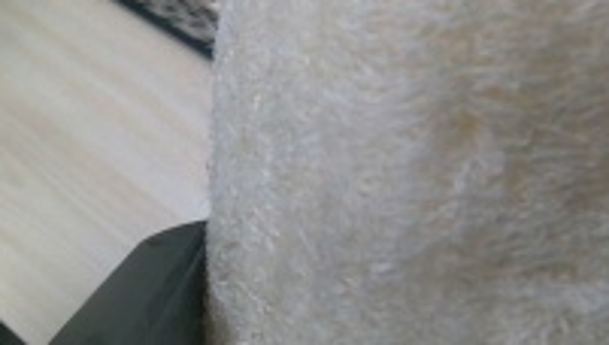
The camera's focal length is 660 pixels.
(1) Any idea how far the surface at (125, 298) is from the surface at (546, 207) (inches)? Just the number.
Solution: 1.9
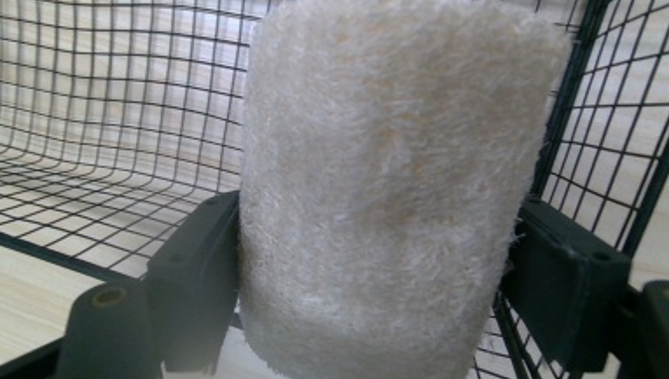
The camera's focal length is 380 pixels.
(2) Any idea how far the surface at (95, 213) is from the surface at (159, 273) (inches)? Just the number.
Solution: 7.8
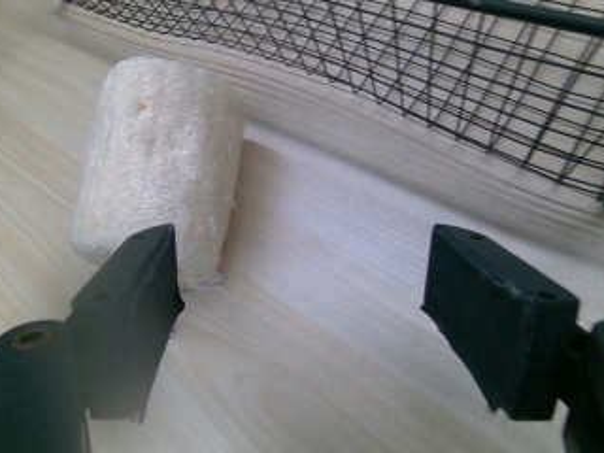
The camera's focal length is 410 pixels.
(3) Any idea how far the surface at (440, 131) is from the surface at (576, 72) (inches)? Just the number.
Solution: 2.2
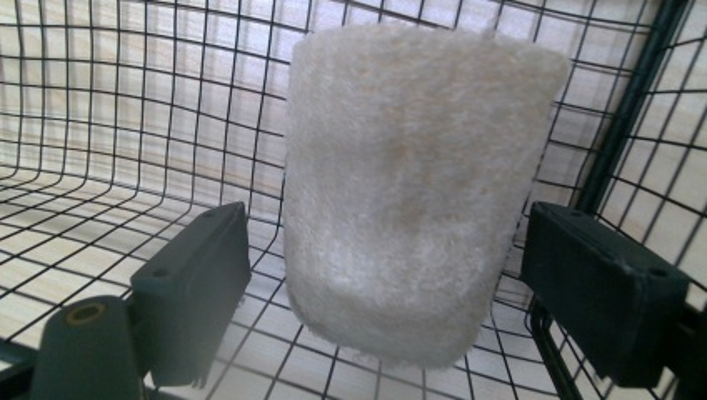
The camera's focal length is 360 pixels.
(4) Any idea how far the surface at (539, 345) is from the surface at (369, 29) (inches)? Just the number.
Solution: 4.9
